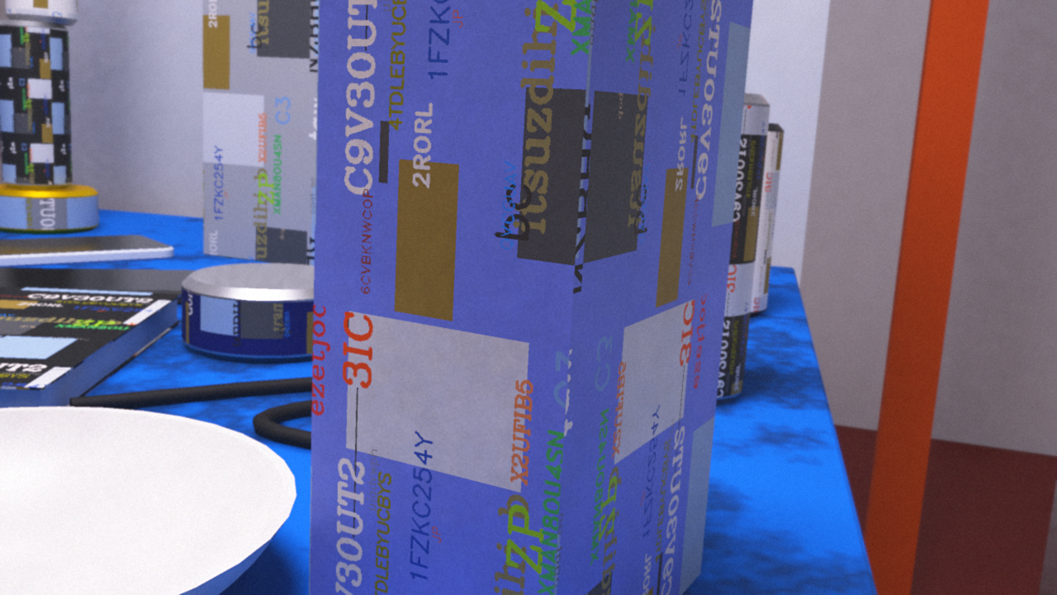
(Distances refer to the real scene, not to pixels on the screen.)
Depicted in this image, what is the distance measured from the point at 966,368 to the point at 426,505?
110.64 inches

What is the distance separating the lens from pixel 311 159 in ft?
2.379

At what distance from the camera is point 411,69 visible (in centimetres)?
19.1

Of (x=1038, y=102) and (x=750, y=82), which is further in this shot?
(x=1038, y=102)

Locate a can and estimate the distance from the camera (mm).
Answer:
(35, 105), 816 mm

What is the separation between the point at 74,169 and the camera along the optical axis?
110.0cm

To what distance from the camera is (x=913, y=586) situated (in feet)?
6.179

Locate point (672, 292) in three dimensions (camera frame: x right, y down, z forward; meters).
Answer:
(0.032, -0.001, 0.227)

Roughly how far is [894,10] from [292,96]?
2319 millimetres

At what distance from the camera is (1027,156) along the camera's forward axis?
8.568 ft

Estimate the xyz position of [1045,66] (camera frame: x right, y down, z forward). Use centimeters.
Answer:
(130.7, -58.3, 256.6)

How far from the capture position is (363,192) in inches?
7.86

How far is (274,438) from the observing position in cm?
36.2

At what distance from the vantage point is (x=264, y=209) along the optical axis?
746 millimetres

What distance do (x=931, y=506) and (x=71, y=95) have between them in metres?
1.968

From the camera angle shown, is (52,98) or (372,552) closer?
(372,552)

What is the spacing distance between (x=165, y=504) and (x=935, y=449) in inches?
107.01

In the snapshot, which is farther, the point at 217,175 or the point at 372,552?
the point at 217,175
